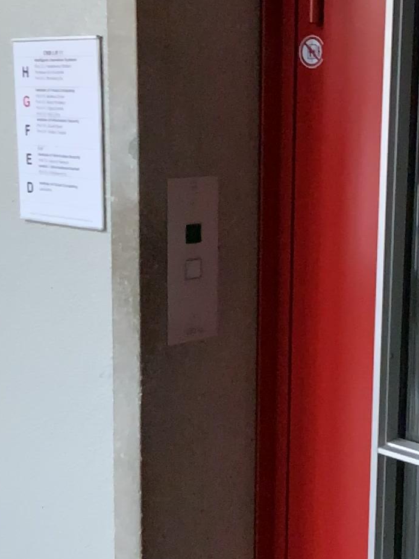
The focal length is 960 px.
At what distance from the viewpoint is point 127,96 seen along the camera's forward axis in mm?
1418

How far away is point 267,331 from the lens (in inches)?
64.4

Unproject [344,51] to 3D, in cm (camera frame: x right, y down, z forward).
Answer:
(21, -35, 146)

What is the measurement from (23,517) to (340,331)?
2.29 feet

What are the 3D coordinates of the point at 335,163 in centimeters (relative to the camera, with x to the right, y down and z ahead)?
(20, -18, 150)

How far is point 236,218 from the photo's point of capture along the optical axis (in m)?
1.56

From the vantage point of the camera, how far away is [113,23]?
1427 mm

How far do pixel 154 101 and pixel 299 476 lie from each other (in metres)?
0.69

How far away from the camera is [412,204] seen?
6.50ft

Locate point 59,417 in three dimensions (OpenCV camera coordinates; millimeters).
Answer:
(-255, 236, 1684)

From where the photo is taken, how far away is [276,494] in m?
1.69

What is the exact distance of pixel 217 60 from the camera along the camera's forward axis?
1.48 metres

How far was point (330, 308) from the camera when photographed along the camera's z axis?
154 centimetres

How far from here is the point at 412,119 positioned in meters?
2.03
